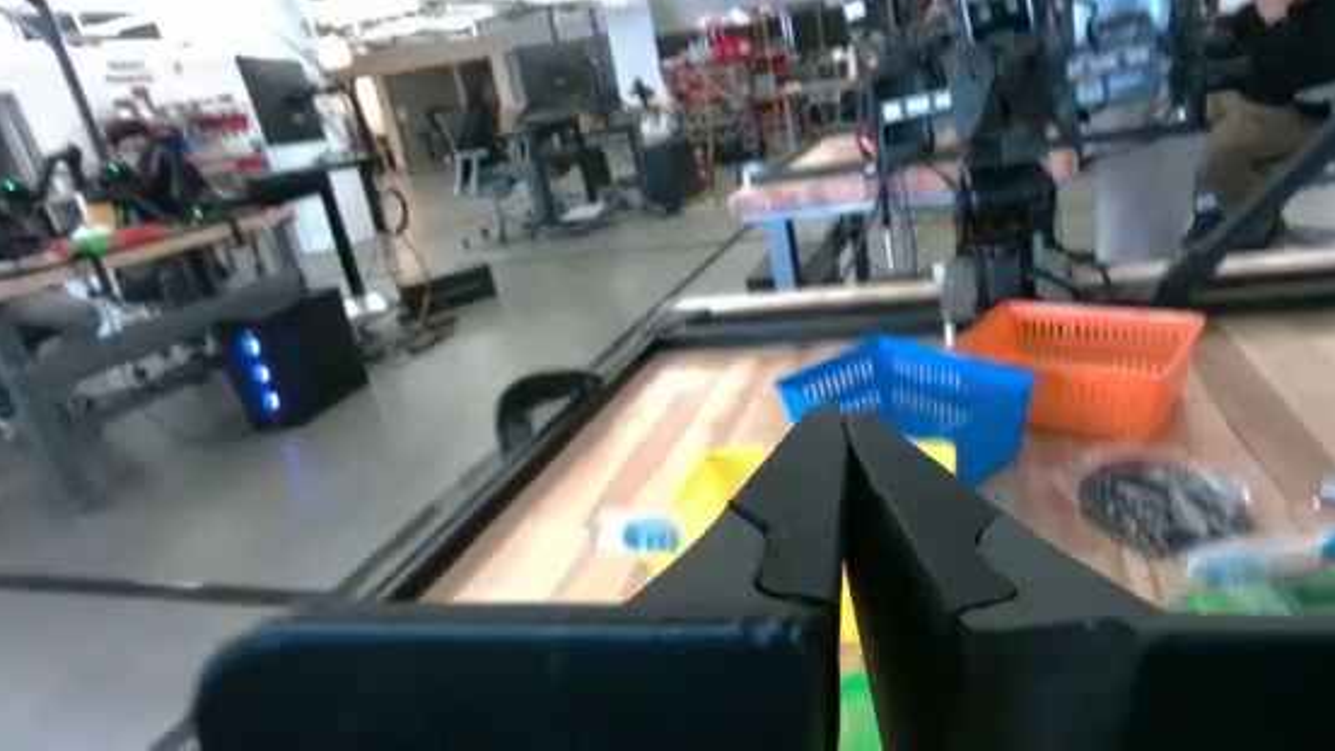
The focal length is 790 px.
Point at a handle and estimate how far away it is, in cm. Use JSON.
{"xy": [546, 387], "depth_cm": 71.1}
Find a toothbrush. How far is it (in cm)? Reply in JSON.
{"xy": [1242, 561], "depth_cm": 38.4}
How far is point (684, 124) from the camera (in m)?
5.099
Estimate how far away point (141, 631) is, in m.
2.094
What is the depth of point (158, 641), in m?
2.045
